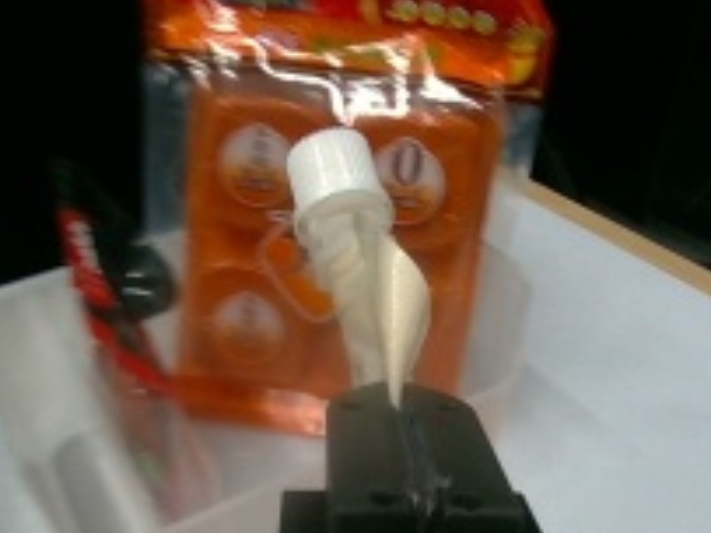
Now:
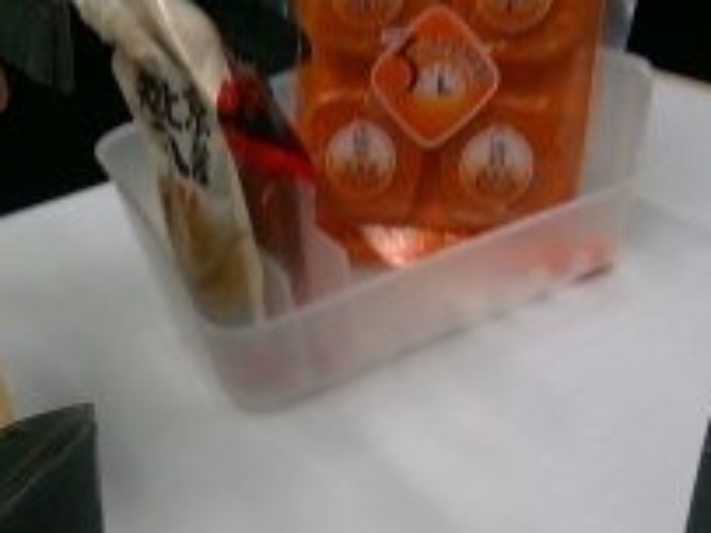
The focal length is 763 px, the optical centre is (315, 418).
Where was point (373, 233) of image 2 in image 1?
[260, 395]
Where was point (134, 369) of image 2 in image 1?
out of view
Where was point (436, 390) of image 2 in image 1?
out of view
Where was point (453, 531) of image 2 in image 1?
out of view
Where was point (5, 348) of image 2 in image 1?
out of view
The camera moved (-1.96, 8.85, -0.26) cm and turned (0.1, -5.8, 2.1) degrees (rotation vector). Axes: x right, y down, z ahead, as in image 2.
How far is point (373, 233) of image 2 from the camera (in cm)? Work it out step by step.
In image 1: (260, 395)
Lens distortion: small
Without the rotation = (260, 395) rotated by (-0.1, 5.8, -2.1) degrees = (337, 397)
Shift in y = 397 - 233 = 164 px
Pixels from centre = 397 - 418 = -21 px
Depth = (focal length * move down - pixels from centre * move ahead) / shift = (763 * 8.85 - (-21) * (-0.26)) / 164 = (6752.55 - 5.46) / 164 = 6747.09 / 164 = 41.1 cm
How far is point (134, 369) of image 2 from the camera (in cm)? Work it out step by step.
In image 1: out of view, so can't triangulate
Depth by eye: about 38.0 cm
